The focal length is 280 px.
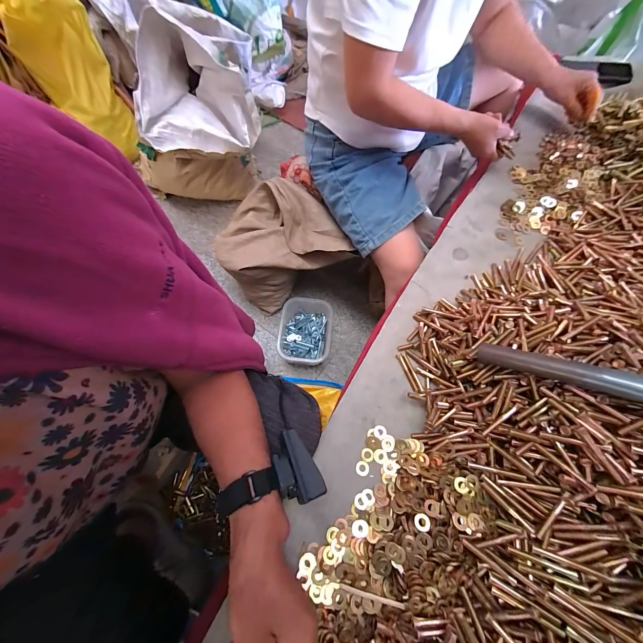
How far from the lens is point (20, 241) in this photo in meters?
0.129

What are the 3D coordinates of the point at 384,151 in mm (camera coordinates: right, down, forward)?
(142, -380, 622)

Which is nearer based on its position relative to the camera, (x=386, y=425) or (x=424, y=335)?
(x=386, y=425)

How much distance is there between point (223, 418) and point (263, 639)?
0.585 ft

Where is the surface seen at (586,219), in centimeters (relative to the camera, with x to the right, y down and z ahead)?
(49.0, -18.8, 51.3)

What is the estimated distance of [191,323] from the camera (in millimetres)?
234

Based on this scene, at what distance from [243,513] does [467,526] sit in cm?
24.2

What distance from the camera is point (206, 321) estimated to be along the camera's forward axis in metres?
0.255

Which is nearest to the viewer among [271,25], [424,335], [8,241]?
[8,241]

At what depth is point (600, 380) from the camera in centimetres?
28.2

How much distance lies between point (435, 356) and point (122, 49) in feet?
4.705

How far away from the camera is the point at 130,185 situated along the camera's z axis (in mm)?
186

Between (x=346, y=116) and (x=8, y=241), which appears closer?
(x=8, y=241)

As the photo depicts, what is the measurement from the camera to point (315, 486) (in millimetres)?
272

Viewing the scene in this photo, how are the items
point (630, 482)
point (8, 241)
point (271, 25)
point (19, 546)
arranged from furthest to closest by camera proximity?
1. point (271, 25)
2. point (630, 482)
3. point (19, 546)
4. point (8, 241)

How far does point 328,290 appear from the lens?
37.58 inches

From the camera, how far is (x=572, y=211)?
0.526 metres

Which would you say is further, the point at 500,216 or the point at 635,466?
the point at 500,216

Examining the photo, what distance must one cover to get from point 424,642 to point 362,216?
65.7 centimetres

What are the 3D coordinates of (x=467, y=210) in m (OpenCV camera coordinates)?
(0.281, -0.213, 0.534)

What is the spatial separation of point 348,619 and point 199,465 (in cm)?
54.8

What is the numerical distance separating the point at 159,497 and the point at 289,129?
1.452m

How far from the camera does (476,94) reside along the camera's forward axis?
29.07 inches
